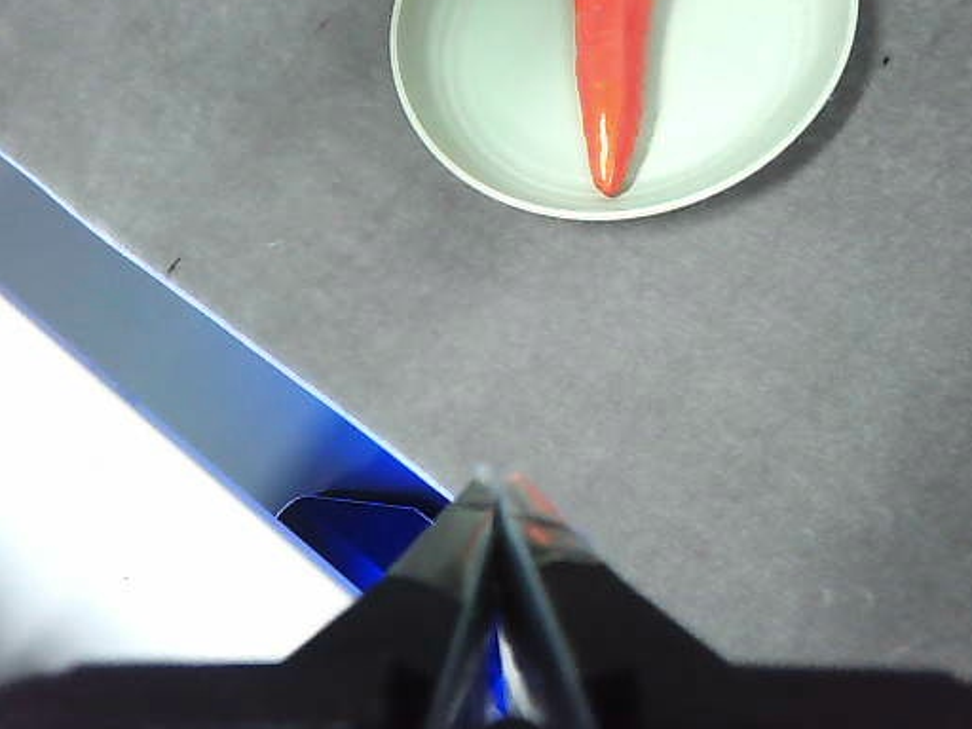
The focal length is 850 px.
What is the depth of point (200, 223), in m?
0.404
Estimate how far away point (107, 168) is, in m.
0.424
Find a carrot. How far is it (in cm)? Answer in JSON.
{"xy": [616, 19], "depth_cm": 35.6}
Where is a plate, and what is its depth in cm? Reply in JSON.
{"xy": [731, 50], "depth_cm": 37.3}
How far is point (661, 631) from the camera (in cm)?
8.5
